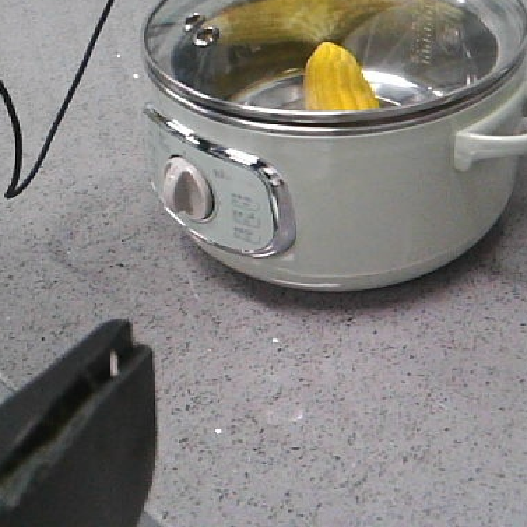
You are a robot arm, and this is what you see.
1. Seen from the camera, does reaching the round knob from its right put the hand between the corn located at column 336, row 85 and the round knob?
yes
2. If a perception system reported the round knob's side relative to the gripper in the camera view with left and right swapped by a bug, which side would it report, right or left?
right
